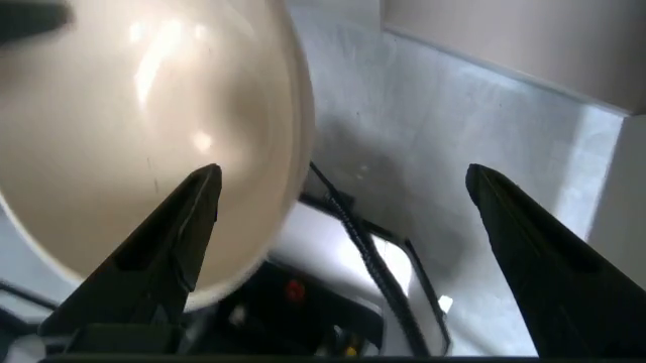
The floor located at (424, 120) lies at roughly 62.6 cm from the camera.
The distance from the point at (360, 252) to the floor located at (424, 120) is 31.6 cm.
Between the point at (464, 68) and the point at (395, 250), the object deeper in the scene is the point at (464, 68).
